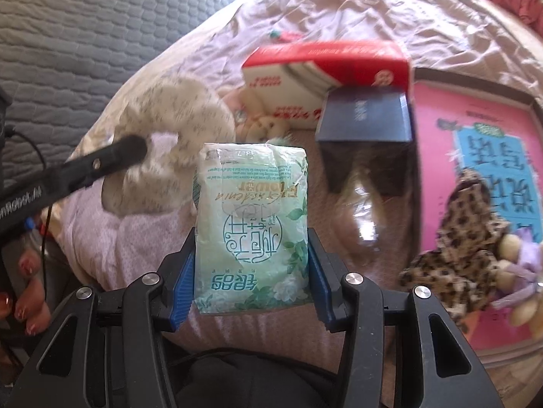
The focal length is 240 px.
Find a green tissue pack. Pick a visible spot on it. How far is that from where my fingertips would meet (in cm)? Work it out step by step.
Where the fingertips would meet: pixel (257, 237), depth ≈ 12.9 cm
Green tissue pack: pixel (252, 234), depth ≈ 9.3 cm
Ahead = object depth - fingertip depth = 9.3 - 12.9 = -3.6 cm
Right of the fingertips ≈ -0.2 cm
Down from the fingertips ≈ -1.1 cm
Distance = √(ahead² + right² + down²) = √((-3.6)² + (-0.2)² + (-1.1)²) = 3.8 cm
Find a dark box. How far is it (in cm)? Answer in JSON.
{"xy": [365, 115], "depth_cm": 17.0}
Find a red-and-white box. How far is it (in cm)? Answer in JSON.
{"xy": [324, 73], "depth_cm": 20.5}
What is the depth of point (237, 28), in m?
0.525
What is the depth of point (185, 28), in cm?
72.7
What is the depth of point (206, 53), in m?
0.484
